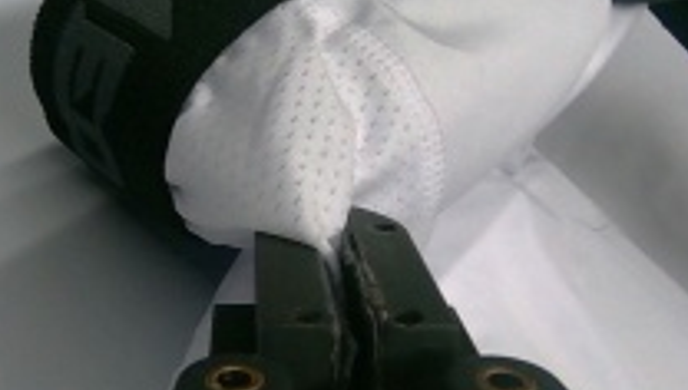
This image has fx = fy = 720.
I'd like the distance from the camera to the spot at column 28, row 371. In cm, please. 12.4 cm
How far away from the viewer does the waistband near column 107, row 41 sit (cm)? 11.6 cm
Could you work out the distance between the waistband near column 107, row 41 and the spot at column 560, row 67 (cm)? 10.3 cm
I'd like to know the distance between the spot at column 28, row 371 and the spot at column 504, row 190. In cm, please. 16.9 cm
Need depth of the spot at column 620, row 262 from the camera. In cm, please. 26.5 cm
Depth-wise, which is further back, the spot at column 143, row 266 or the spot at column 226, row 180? the spot at column 143, row 266
